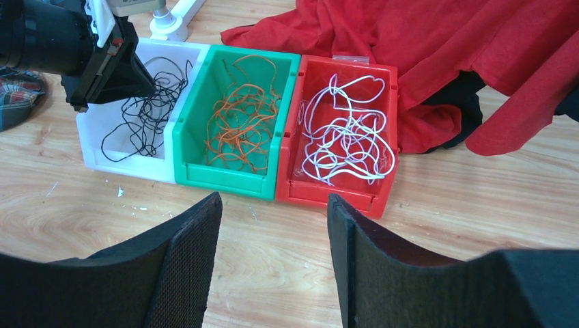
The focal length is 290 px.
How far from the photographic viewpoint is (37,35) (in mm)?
230

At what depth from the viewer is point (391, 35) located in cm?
37.6

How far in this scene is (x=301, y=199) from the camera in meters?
0.329

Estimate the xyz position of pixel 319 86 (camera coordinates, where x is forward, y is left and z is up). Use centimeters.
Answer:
(38.9, -4.3, 10.0)

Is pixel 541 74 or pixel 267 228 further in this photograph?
pixel 267 228

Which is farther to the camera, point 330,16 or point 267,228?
point 330,16

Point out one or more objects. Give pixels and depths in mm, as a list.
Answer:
- red plastic bin [300,190]: 326 mm
- green plastic bin [219,174]: 335 mm

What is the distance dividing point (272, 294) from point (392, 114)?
0.778ft

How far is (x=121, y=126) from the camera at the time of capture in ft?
1.292

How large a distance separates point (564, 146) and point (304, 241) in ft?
1.209

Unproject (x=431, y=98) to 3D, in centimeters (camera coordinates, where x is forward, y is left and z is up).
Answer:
(35.3, -17.6, 7.8)

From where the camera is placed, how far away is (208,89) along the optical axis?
37.1cm

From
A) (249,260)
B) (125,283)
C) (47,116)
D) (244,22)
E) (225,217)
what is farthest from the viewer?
(244,22)

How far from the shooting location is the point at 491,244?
331 mm

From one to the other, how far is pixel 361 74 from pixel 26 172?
465 millimetres

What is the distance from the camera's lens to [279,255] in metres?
0.334

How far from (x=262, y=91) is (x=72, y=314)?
14.95 inches

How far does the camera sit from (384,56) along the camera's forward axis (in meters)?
0.389
